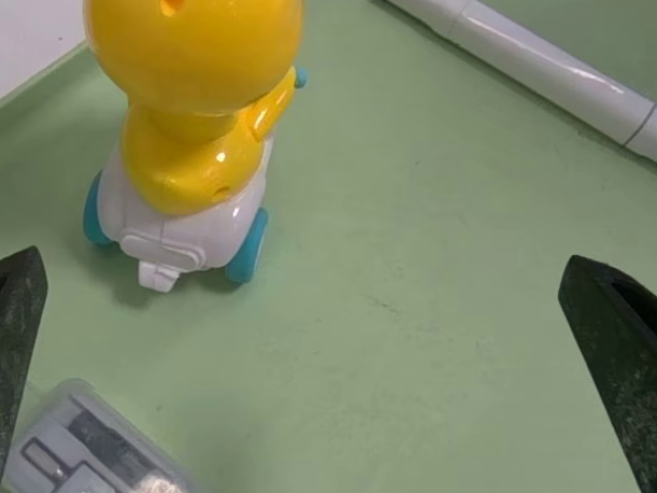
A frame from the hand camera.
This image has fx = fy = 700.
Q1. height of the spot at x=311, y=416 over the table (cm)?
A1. 0 cm

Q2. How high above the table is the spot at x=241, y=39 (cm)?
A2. 10 cm

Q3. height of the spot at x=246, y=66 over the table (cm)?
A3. 9 cm

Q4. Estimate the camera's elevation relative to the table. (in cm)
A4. 21 cm

